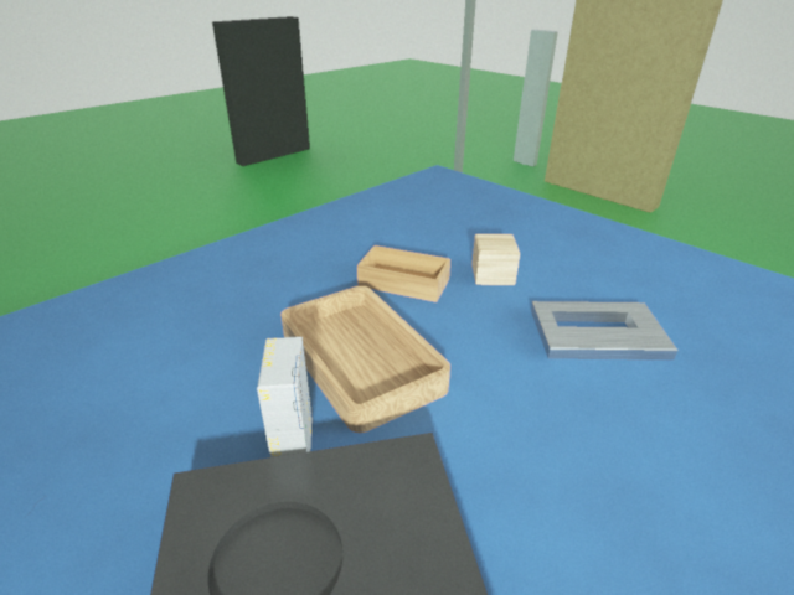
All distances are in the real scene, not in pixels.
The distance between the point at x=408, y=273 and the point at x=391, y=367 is 128 mm.
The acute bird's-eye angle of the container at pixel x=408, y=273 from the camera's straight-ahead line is 70°.
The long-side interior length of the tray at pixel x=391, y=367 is 109 mm.
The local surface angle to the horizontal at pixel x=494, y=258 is 88°.
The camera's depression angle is 33°.
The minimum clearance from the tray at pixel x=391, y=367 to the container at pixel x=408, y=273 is 27 mm.
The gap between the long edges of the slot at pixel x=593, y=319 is 20 mm.
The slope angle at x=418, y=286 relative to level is 90°.
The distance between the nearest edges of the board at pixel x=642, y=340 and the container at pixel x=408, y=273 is 73 mm.
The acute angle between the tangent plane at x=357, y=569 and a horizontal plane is 0°.
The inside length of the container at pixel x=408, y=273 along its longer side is 65 mm.
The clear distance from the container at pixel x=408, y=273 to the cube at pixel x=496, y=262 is 22 mm.
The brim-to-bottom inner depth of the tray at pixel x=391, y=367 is 15 mm.
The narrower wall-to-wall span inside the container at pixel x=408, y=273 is 34 mm.
